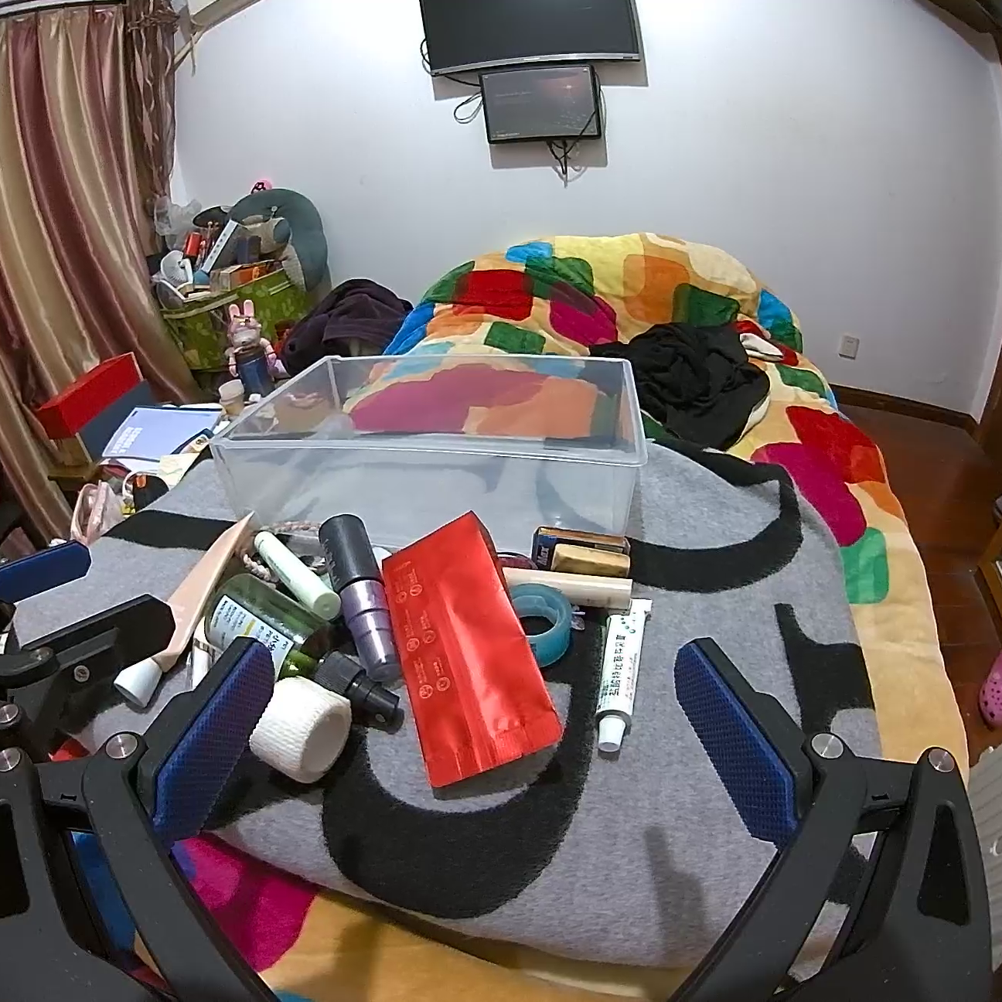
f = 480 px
Give your best guess for how wide the red pouch near (478, 696) is. In centimeters, please. Answer in a sentence.
I'd put it at 5.2 cm.

What's the distance to the red pouch near (478, 696) from the camera position? In centimeters, please. Answer in a sentence.
The depth is 17.3 cm.

How far off is the grey blanket near (628, 857) from whoever took this picture? In centimeters, please. Answer in a sentence.
The depth is 13.2 cm.

